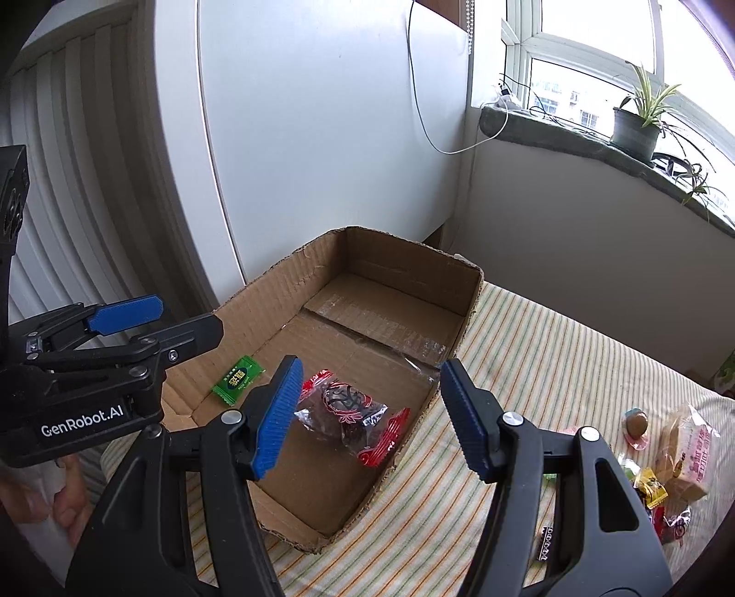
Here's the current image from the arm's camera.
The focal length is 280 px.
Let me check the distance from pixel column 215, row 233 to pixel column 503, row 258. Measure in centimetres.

70

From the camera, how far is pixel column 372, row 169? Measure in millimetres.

387

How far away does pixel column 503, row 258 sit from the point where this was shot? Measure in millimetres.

711

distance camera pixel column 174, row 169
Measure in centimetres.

16

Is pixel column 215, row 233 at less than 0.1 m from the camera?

no

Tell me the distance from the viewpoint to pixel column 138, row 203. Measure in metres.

0.24

